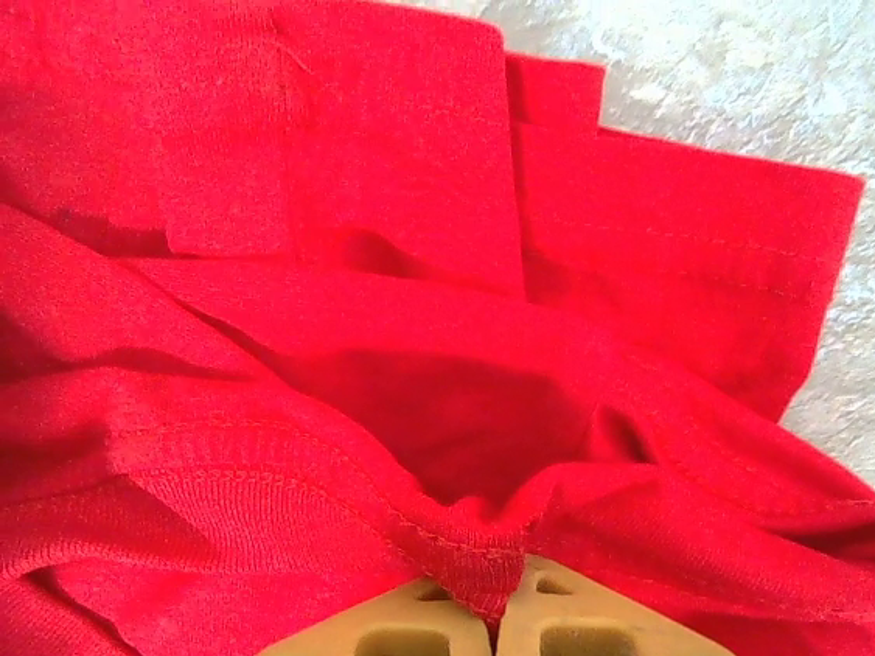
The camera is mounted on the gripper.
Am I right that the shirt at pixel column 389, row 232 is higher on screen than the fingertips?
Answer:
Yes.
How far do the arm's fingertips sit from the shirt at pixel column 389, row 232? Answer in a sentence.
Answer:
Measured at the fingertips, my distance to the shirt at pixel column 389, row 232 is 2.4 inches.
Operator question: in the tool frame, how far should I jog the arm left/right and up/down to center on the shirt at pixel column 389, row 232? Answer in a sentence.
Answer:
It's 0.7 inches left and 1.8 inches up in the gripper's frame.
